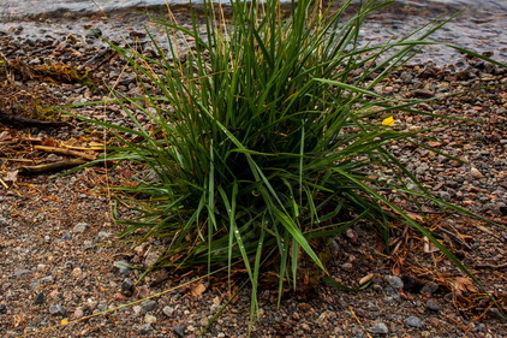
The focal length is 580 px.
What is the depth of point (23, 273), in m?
2.327
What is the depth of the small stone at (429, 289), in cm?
223.8
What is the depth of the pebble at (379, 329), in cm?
205.3
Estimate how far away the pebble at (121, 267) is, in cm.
235.2
